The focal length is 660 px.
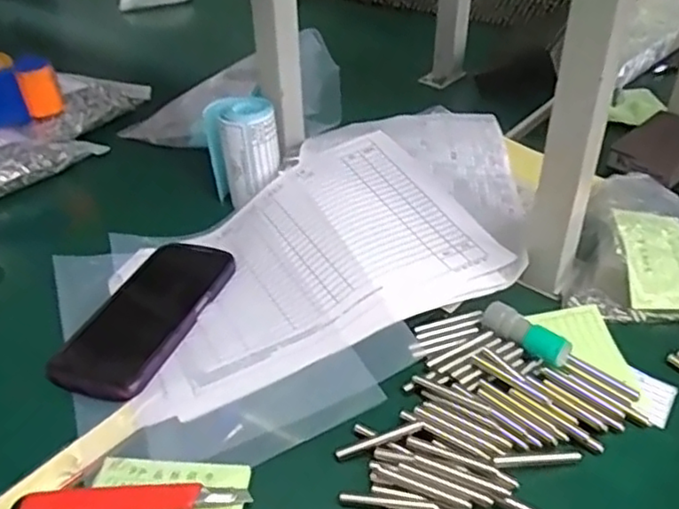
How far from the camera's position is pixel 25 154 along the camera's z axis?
0.727m

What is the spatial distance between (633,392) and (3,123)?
71.3 cm

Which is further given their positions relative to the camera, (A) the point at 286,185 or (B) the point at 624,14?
(A) the point at 286,185

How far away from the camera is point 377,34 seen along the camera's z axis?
114.3cm

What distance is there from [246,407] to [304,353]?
59 mm

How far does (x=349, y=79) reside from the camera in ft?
3.186

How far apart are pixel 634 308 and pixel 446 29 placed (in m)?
0.498

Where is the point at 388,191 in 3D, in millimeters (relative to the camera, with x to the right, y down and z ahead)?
(45, -58, 610)

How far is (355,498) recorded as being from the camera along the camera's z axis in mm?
398

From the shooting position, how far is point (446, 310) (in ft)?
1.698

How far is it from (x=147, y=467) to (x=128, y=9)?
3.338 feet

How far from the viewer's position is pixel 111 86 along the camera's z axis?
2.812 feet

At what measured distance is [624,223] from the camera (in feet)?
1.787

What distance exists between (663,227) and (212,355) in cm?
38.5

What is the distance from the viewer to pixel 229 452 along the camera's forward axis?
42.8cm

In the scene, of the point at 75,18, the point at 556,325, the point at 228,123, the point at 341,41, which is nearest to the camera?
the point at 556,325

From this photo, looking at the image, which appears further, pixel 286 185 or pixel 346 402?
pixel 286 185

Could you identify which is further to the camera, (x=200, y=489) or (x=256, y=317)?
(x=256, y=317)

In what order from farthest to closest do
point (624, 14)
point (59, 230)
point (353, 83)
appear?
point (353, 83), point (59, 230), point (624, 14)

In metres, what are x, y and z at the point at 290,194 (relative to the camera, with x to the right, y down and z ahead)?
(-0.046, -0.056, 0.615)

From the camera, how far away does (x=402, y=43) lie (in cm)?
109.3

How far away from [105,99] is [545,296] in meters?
0.612

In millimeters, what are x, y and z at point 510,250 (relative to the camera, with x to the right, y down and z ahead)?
(145, -3, 554)
